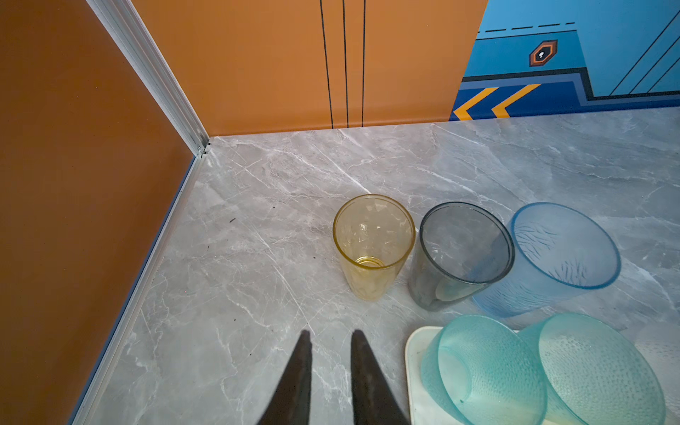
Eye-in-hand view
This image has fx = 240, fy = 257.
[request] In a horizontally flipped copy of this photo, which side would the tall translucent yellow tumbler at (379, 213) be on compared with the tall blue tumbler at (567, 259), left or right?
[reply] right
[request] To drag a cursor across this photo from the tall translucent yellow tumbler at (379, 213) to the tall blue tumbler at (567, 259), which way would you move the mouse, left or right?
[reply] right
